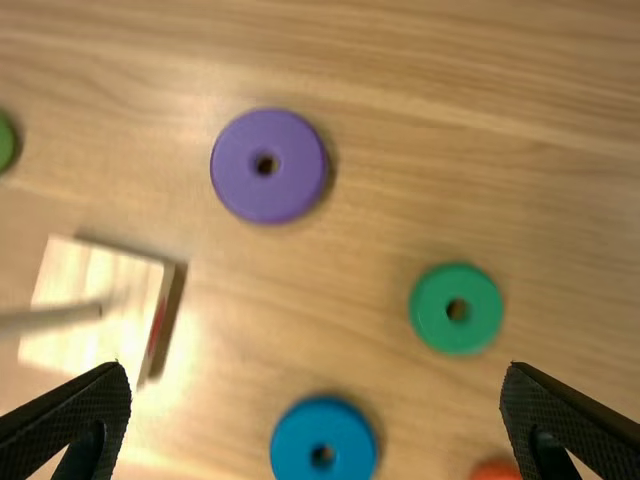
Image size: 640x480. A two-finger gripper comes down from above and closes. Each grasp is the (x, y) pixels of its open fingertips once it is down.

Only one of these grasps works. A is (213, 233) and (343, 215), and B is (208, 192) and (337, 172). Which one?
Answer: B

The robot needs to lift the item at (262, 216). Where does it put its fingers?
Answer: [[215, 208], [325, 133]]

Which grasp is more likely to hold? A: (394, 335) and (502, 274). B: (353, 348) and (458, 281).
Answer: A

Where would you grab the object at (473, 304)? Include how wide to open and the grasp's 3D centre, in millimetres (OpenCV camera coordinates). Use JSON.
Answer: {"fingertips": [[429, 363], [469, 250]], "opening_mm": 77, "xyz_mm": [88, 42, 251]}

